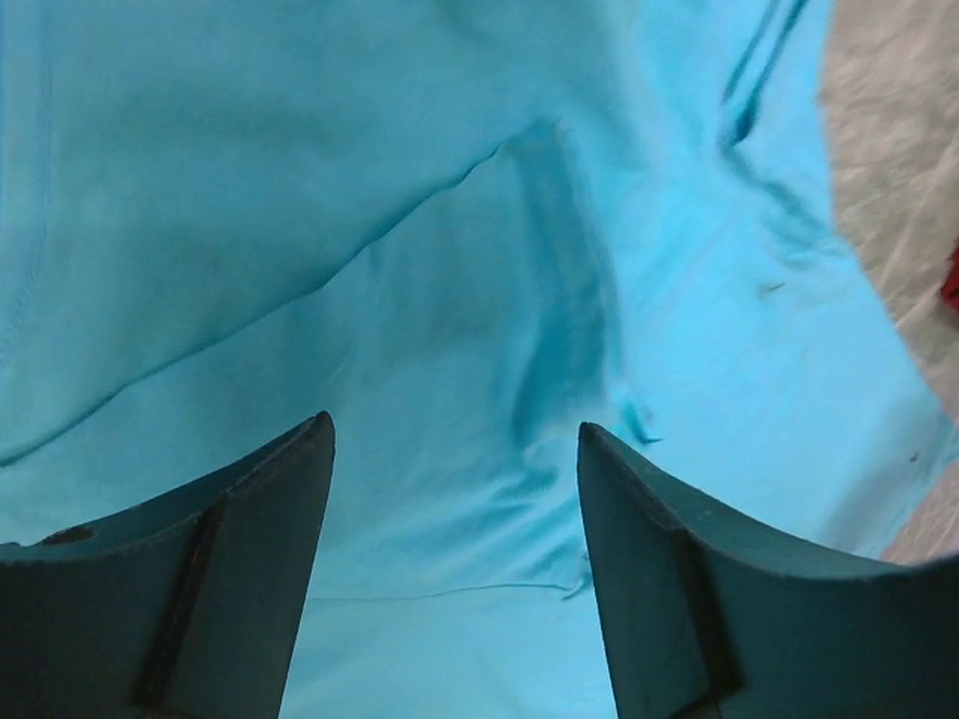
Tell me how far the end effector's fingertips are from the cloth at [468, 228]. 6.3 cm
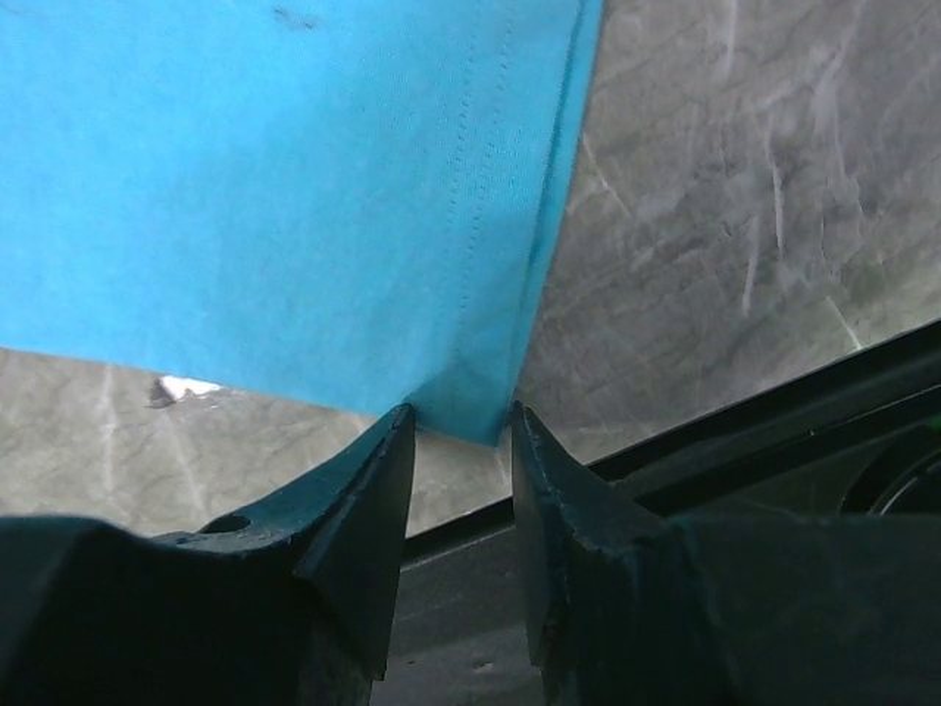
Tell me how far the end effector's fingertips are from the cloth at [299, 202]. 6.6 cm
